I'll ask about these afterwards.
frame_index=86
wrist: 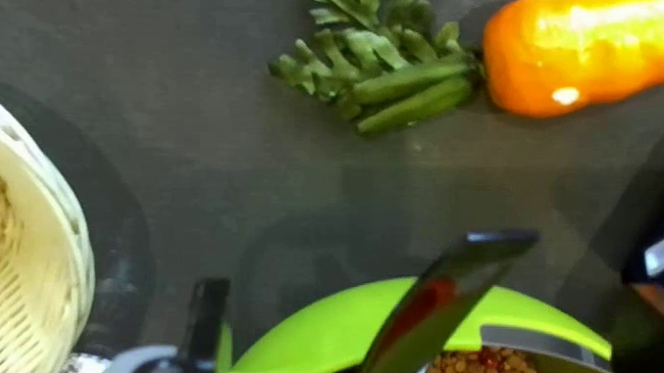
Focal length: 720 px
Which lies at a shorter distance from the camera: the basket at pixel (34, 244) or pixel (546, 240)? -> The basket at pixel (34, 244)
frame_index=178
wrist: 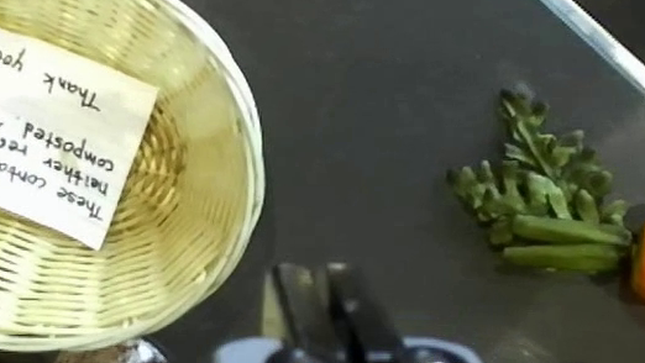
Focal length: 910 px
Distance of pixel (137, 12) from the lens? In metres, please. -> 0.355 metres
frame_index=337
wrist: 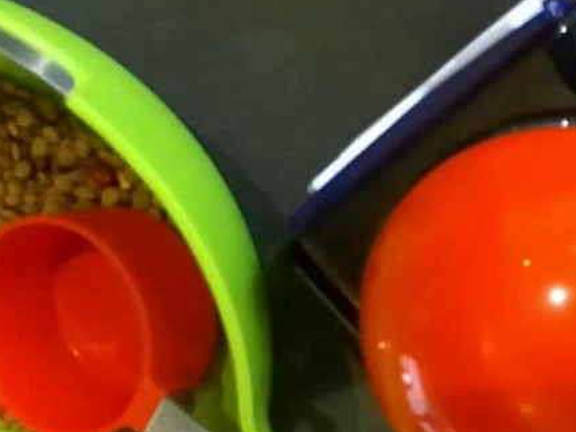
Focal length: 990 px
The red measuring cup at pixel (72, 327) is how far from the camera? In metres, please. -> 0.332 metres
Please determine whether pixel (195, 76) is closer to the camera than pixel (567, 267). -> No
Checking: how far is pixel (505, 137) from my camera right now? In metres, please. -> 0.193 metres
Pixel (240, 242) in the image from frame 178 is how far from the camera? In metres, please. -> 0.351 metres
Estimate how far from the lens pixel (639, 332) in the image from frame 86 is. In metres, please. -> 0.153 metres
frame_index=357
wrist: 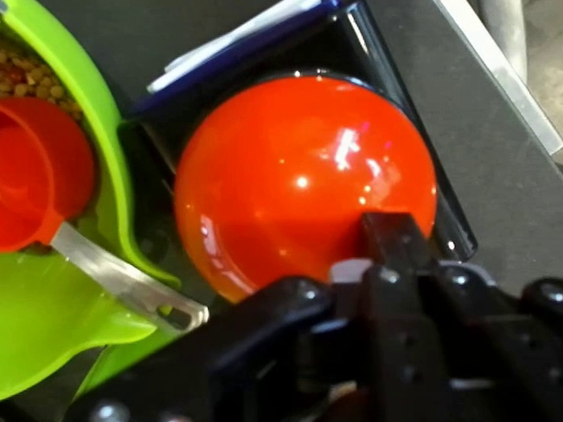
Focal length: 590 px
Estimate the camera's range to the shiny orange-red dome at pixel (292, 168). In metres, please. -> 0.168 metres
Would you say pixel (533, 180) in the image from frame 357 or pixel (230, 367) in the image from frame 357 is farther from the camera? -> Pixel (533, 180) in the image from frame 357
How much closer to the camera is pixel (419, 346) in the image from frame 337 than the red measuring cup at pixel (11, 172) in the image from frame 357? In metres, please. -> 0.093 metres
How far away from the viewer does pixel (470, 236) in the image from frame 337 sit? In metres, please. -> 0.182 metres
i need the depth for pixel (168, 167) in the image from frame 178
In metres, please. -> 0.397 metres
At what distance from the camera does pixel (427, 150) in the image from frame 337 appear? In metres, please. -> 0.215 metres
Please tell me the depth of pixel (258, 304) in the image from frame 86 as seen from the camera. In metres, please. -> 0.306 metres
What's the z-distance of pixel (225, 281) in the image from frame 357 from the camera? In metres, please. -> 0.186 metres
